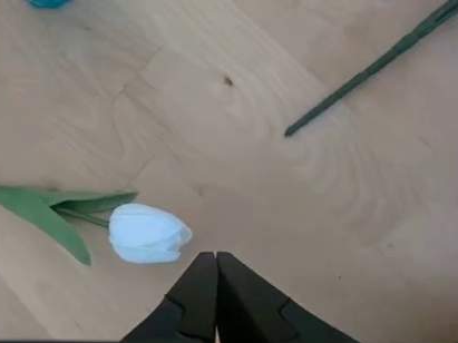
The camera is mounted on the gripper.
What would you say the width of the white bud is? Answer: Roughly 44 mm
